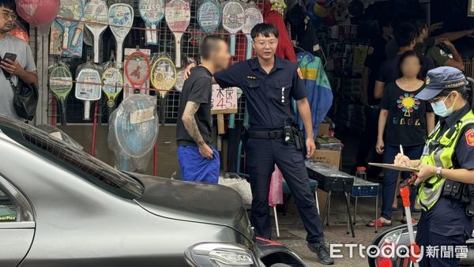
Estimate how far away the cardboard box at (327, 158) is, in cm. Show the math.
Edge pixels: (311, 157), (340, 165)
Physical size ~ 32.8 cm
Size in the image = sqrt((340 - 311)**2 + (165 - 157)**2) = 30 px
Focal length ~ 710 px
Distance = focal length * physical size / size in the image = 710 * 32.8 / 30 = 776.3 cm
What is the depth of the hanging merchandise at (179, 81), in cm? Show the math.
Edge pixels: (182, 68), (178, 91)
Physical size ~ 23.2 cm
Size in the image = sqrt((182 - 178)**2 + (91 - 68)**2) = 23 px
Distance = focal length * physical size / size in the image = 710 * 23.2 / 23 = 716.2 cm
